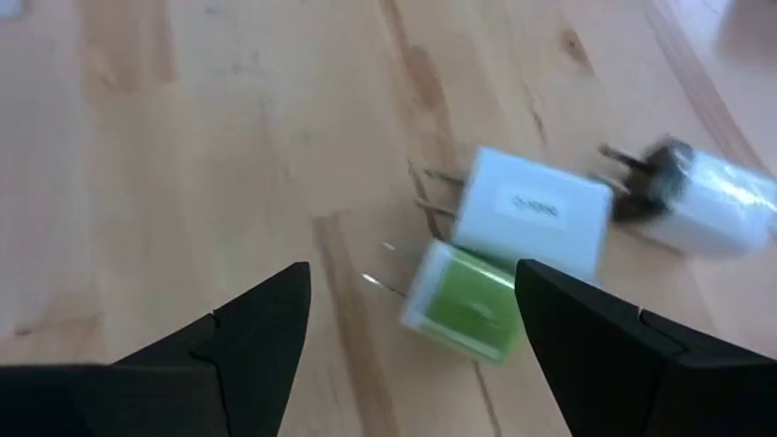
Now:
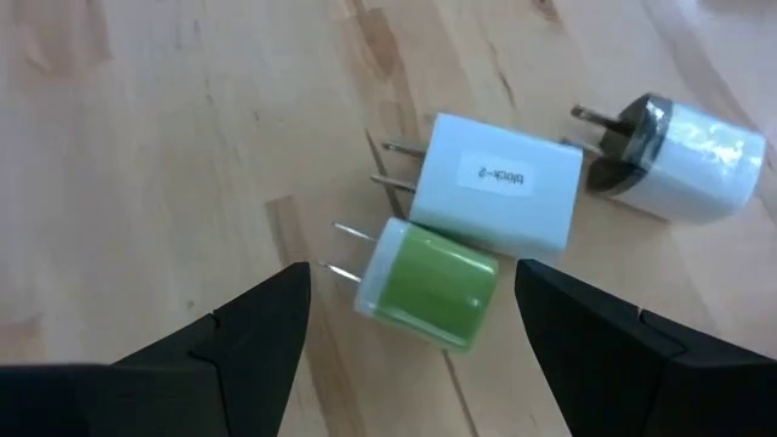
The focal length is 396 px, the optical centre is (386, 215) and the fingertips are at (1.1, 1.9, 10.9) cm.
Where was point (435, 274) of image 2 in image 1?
[475, 294]
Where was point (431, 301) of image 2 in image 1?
[471, 318]
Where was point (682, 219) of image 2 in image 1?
[701, 254]
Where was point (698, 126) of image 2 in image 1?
[719, 171]
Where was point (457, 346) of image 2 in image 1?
[492, 360]
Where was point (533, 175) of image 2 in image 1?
[565, 207]
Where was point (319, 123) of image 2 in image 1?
[365, 148]
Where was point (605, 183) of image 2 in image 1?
[629, 217]
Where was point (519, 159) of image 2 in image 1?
[552, 192]
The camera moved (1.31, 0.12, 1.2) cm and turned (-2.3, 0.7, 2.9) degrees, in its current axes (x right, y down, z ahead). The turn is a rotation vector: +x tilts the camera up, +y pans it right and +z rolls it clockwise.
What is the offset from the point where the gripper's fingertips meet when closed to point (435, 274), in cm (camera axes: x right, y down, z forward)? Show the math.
Match in image 1: (475, 294)
Lens distortion: small
Corrected for the turn = (475, 294) rotated by (2.3, -0.7, -2.9) degrees = (473, 273)
Parallax in x = 473 − 435 = 38 px
Pixels from centre = 473 − 386 = 87 px
Depth = (focal length × move right − pixels from centre × move ahead) ÷ parallax = (396 × 1.31 − 87 × 1.2) ÷ 38 = (518.76 − 104.4) ÷ 38 = 414.36 ÷ 38 = 10.9 cm
Right of the camera = (x − centre x) × depth ÷ focal length = (435 − 386) × 10.9 ÷ 396 = 1.3 cm
Down from the camera = (y − centre y) × depth ÷ focal length = (274 − 215) × 10.9 ÷ 396 = 1.6 cm
From the fingertips = (right, down, depth) − fingertips = (1.3, 1.6, 10.9) − (1.1, 1.9, 10.9) = (0.2, -0.3, 0.0) cm
Would closing now pinch that exact spot? yes
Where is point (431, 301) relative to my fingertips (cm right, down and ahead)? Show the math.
Match in image 1: (471, 318)
Lens distortion: small
Corrected for the turn = (471, 318) rotated by (2.3, -0.7, -2.9) degrees = (470, 297)
Parallax in x = 470 − 431 = 39 px
Pixels from centre = 470 − 386 = 84 px
Depth = (focal length × move right − pixels from centre × move ahead) ÷ parallax = (396 × 1.31 − 84 × 1.2) ÷ 39 = (518.76 − 100.8) ÷ 39 = 417.96 ÷ 39 = 10.7 cm
Right of the camera = (x − centre x) × depth ÷ focal length = (431 − 386) × 10.7 ÷ 396 = 1.2 cm
Down from the camera = (y − centre y) × depth ÷ focal length = (301 − 215) × 10.7 ÷ 396 = 2.3 cm
From the fingertips = (right, down, depth) − fingertips = (1.2, 2.3, 10.7) − (1.1, 1.9, 10.9) = (0.1, 0.4, -0.2) cm
Would closing now pinch that exact spot? yes
